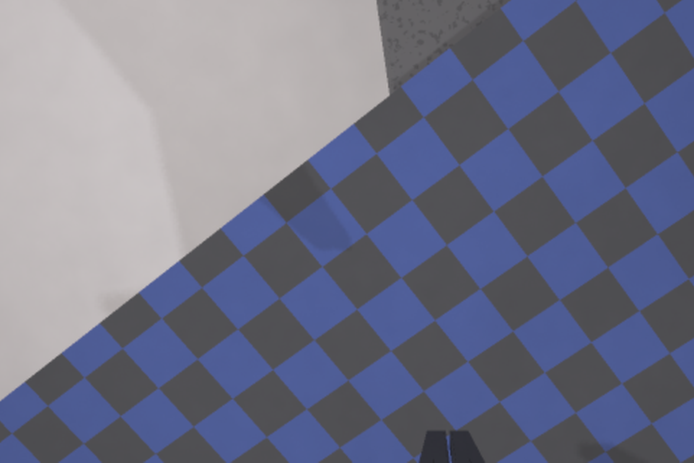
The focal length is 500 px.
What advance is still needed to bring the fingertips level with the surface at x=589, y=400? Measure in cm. That'd be 4.7 cm.
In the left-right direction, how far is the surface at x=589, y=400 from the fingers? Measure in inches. Around 2.2 in right.
